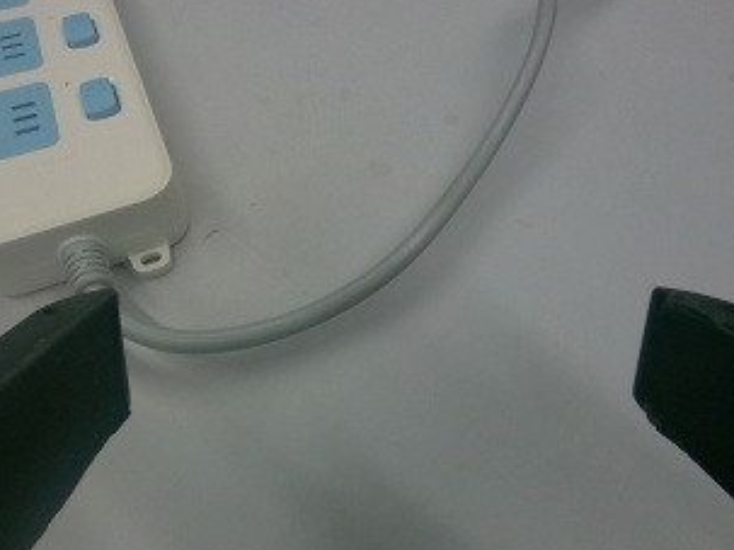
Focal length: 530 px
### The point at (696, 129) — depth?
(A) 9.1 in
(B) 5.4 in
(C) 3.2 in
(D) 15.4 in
A

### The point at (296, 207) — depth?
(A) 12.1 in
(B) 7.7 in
B

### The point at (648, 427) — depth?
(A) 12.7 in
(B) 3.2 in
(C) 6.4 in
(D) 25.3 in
C

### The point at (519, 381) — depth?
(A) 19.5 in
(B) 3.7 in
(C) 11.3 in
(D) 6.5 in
D

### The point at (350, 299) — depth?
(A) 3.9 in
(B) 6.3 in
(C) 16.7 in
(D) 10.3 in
B

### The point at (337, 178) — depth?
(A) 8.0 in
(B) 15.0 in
A

